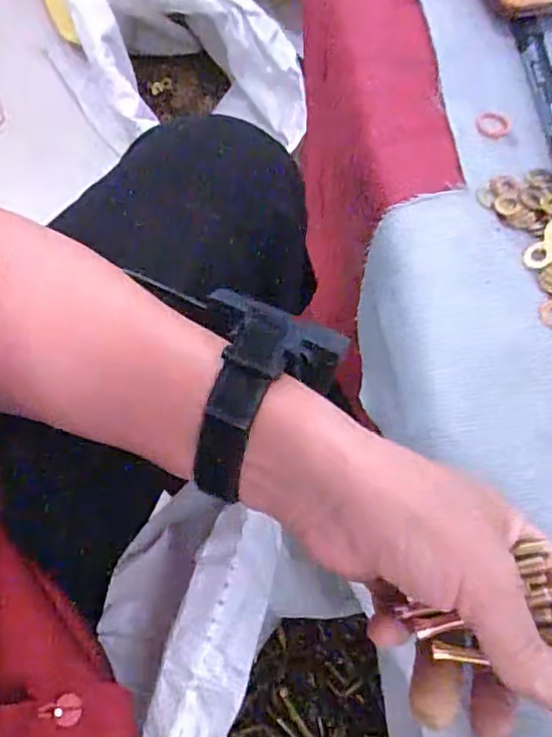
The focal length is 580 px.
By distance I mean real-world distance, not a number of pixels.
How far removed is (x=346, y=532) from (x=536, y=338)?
16.1 centimetres

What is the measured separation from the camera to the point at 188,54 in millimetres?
859

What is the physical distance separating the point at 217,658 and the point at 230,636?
0.01 metres

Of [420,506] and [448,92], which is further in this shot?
[448,92]

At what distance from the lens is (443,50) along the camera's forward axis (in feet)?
1.21

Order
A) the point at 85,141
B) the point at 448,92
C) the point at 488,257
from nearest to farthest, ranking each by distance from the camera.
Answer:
the point at 488,257 < the point at 448,92 < the point at 85,141

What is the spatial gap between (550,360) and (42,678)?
0.29 metres

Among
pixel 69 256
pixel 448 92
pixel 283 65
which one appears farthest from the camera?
pixel 283 65

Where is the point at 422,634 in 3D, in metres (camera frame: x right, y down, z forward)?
(0.062, 0.112, 0.247)

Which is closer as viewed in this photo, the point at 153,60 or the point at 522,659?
the point at 522,659

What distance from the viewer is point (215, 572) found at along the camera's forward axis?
0.31 meters

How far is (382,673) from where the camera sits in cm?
40.1

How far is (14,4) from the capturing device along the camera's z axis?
2.919 ft

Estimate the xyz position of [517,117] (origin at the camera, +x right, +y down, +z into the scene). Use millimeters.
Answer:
(146, -151, 353)

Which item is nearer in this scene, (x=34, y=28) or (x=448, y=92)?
(x=448, y=92)

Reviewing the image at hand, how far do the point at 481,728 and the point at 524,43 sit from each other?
1.222 feet

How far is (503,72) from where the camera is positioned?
1.175 feet

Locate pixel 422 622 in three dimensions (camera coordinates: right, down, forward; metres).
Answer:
(0.062, 0.108, 0.249)

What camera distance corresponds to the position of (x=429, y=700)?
23.6 centimetres

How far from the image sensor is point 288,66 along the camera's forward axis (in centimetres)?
60.5

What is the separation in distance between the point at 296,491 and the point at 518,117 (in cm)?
27.1

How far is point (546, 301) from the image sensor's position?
0.32 meters

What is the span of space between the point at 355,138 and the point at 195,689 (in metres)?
0.38
